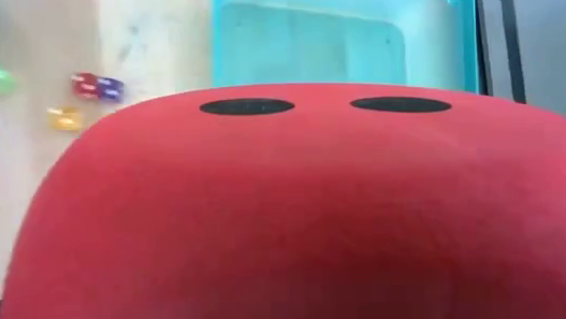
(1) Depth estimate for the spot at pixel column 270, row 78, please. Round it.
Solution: approx. 11 in
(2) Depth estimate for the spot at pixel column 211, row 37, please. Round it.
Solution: approx. 10 in
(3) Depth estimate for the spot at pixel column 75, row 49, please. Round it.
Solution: approx. 9 in
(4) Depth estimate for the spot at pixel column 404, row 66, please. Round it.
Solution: approx. 12 in
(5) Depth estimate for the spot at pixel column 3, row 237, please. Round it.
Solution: approx. 8 in
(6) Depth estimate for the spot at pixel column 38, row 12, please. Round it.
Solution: approx. 9 in
